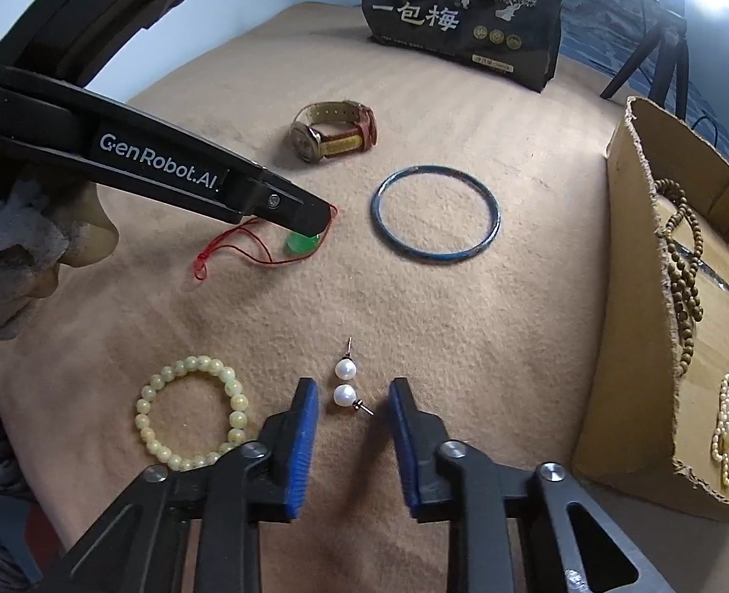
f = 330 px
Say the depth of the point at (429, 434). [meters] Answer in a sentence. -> The camera's distance to the point at (429, 434) comes out to 0.086 meters.
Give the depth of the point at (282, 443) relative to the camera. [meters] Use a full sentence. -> Along the camera's viewing axis, the point at (282, 443) is 0.080 meters out.
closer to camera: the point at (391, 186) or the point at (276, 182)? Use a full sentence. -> Comparing how far the point at (391, 186) and the point at (276, 182) are from the camera, the nearer is the point at (276, 182).
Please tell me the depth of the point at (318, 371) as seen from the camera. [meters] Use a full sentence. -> The distance between the lens and the point at (318, 371) is 0.137 meters.
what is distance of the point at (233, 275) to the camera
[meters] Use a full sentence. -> Measured from the camera, the point at (233, 275) is 0.164 meters away.
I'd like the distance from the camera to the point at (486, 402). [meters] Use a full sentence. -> The estimated depth of the point at (486, 402) from the camera is 0.125 meters.
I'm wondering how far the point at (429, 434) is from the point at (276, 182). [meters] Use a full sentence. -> The 3D distance between the point at (276, 182) and the point at (429, 434) comes to 0.107 meters.
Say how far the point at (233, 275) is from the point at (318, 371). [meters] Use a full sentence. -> The point at (233, 275) and the point at (318, 371) sit about 0.071 meters from each other.
